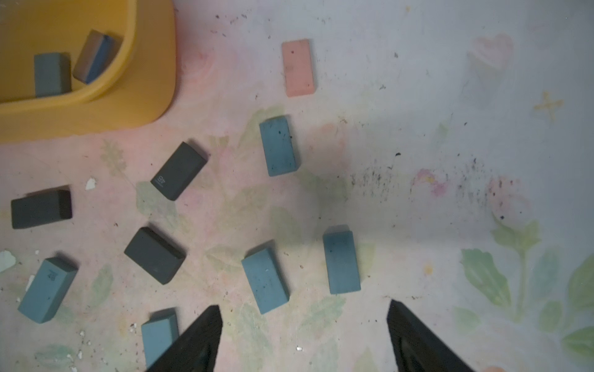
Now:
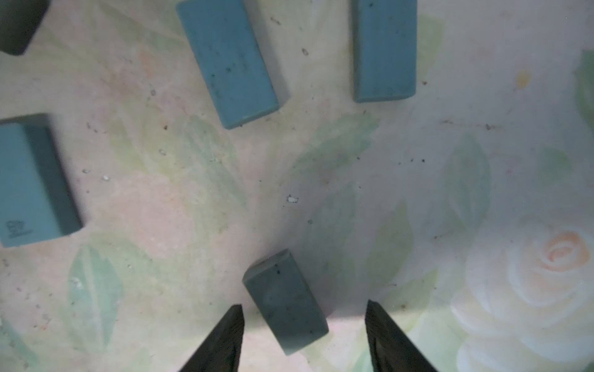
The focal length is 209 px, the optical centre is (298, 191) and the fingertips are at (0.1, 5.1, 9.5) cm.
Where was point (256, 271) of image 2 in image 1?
out of view
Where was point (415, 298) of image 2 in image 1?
out of view
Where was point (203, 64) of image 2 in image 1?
[252, 285]
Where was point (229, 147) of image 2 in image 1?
[263, 319]
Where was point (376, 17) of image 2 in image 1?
[334, 256]
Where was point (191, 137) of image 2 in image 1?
[244, 315]
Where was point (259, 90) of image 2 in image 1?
[278, 295]
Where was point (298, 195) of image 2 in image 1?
[302, 345]
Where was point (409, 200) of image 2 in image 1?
[372, 347]
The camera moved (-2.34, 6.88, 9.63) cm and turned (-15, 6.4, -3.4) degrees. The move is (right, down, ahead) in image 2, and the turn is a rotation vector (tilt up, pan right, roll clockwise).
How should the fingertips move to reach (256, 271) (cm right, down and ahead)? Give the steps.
Same point in image 1: out of view, so can't triangulate
Estimated depth ≈ 9.8 cm
Right of the camera ≈ -2.0 cm
Down from the camera ≈ 3.5 cm
From the fingertips = (right, down, depth) - fingertips = (-2.0, 3.5, 9.8) - (0.1, 5.1, 9.5) = (-2.1, -1.6, 0.3) cm
Between the fingers? maybe
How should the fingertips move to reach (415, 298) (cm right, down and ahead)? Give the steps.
Same point in image 1: out of view, so can't triangulate
Estimated depth ≈ 11.6 cm
Right of the camera ≈ 6.5 cm
Down from the camera ≈ 5.5 cm
From the fingertips = (right, down, depth) - fingertips = (6.5, 5.5, 11.6) - (0.1, 5.1, 9.5) = (6.4, 0.4, 2.1) cm
Between the fingers? no
